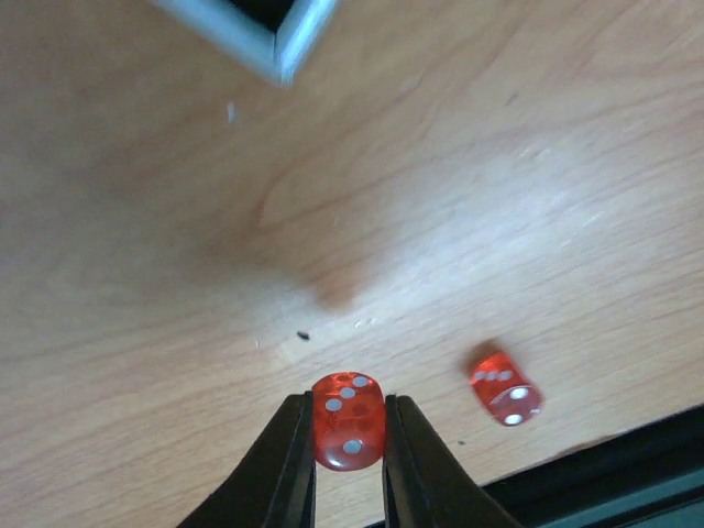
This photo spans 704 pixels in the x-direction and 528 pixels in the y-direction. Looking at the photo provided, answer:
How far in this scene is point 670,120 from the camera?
0.383ft

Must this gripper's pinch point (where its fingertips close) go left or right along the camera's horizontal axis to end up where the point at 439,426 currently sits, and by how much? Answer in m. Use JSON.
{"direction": "right", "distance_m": 0.031}

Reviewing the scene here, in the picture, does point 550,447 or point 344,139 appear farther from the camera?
point 550,447

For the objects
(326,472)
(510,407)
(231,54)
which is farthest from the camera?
(326,472)

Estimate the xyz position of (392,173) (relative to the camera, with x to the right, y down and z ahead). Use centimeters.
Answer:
(1.2, -2.5, 11.6)

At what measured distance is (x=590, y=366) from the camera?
146 mm

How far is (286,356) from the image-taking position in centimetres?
13.5

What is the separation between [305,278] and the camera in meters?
0.125

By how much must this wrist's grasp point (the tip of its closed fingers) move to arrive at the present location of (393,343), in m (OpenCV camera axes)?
(0.014, -0.010, 0.041)

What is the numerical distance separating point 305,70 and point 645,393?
156 mm

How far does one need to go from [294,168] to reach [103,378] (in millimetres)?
89

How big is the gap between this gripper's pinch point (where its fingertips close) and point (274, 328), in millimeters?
45

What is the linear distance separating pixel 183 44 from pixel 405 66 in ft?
0.175

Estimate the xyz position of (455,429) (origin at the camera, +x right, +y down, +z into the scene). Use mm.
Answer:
(38, 58, 151)

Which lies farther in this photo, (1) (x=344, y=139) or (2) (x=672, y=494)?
(2) (x=672, y=494)

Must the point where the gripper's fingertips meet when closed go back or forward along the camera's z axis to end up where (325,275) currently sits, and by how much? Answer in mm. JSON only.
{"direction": "forward", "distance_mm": 30}

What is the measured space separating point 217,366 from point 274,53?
3.75 inches

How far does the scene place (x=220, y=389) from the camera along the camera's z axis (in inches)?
5.41

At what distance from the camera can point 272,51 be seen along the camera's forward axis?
0.074m

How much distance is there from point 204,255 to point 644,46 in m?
0.128

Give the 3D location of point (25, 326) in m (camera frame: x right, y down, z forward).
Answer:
(-0.094, 0.017, 0.124)

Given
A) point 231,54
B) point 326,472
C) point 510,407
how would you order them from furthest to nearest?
point 326,472, point 510,407, point 231,54

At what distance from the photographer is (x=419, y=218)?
0.121 m

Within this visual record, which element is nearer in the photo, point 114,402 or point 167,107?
point 167,107

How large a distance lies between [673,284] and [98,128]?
0.569ft

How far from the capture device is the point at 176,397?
0.137m

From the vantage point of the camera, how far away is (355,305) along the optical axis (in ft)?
0.426
